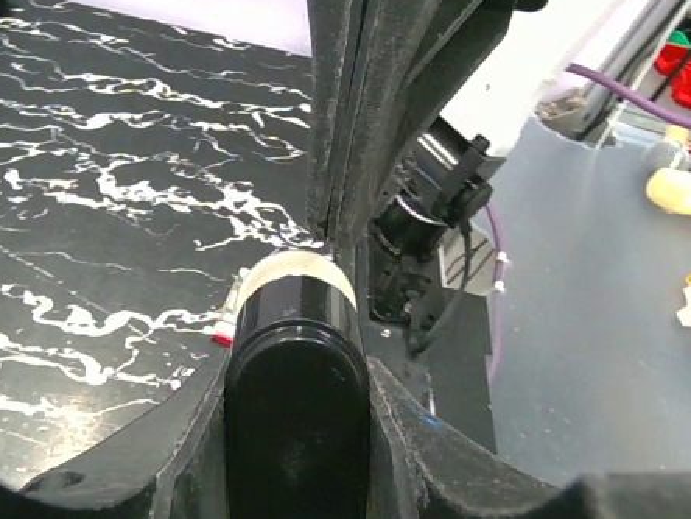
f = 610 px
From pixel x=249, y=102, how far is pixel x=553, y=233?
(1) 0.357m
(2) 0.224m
(1)

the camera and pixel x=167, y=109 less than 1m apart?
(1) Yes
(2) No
(1)

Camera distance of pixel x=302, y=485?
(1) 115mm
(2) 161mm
(1)

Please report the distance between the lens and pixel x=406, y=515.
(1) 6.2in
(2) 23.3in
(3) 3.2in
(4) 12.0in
(3)

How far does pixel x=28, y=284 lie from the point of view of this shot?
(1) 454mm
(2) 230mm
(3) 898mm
(1)

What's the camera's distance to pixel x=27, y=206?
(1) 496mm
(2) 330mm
(1)

